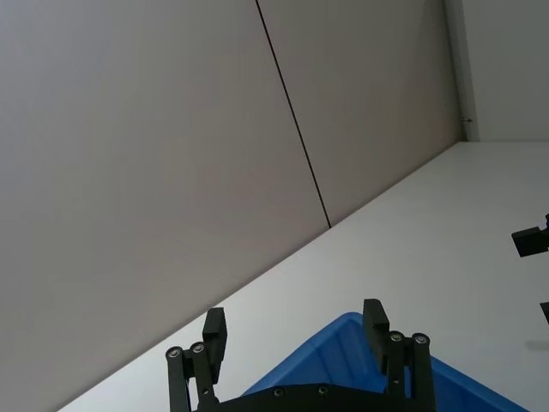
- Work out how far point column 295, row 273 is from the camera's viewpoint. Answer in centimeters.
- 53.8 cm.
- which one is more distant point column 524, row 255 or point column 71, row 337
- Point column 71, row 337, it's more distant.
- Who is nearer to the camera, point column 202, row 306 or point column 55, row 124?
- Looks like point column 55, row 124.
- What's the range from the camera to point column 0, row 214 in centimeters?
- Around 37.6 cm.
